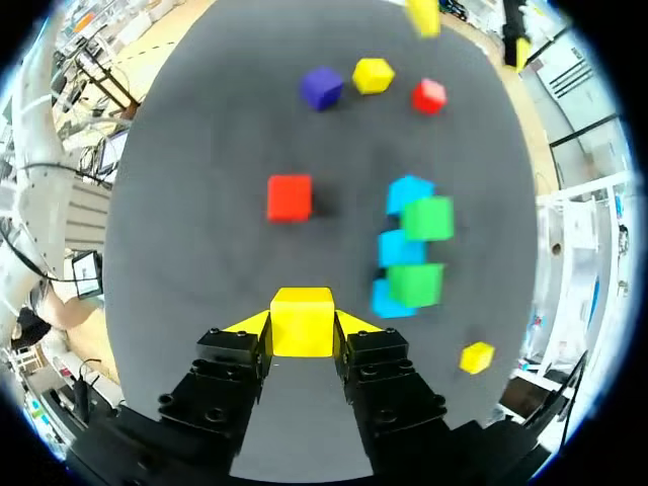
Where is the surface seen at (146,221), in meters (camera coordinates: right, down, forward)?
(-0.171, -0.015, 0.176)

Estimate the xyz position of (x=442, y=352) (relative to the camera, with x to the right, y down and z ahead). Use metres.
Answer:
(0.161, 0.142, 0.194)

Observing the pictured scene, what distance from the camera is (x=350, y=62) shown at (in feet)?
0.67

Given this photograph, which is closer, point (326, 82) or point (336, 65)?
point (326, 82)

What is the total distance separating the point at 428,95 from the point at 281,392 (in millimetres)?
362

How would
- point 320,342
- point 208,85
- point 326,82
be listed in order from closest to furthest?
point 320,342 → point 326,82 → point 208,85

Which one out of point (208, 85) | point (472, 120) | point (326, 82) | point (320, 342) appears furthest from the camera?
point (472, 120)

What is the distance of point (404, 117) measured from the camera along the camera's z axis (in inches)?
8.03

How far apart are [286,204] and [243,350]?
115 millimetres

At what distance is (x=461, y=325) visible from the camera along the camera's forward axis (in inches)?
7.77

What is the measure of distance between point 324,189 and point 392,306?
11.8 cm

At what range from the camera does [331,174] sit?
0.19 m

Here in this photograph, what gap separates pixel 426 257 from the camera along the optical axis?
19.7cm

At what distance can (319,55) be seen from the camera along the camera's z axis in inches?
7.92

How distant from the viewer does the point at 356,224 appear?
19.2cm

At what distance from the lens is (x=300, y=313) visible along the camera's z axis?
0.09m

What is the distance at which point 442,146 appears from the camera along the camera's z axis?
0.678 ft

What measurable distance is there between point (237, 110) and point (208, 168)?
0.07 meters

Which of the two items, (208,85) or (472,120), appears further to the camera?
(472,120)

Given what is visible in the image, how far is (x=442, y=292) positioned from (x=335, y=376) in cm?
14.5

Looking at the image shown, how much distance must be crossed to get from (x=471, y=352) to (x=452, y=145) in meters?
0.27

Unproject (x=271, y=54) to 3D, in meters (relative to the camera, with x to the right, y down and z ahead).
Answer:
(-0.049, -0.232, 0.196)

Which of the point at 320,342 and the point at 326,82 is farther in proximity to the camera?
the point at 326,82
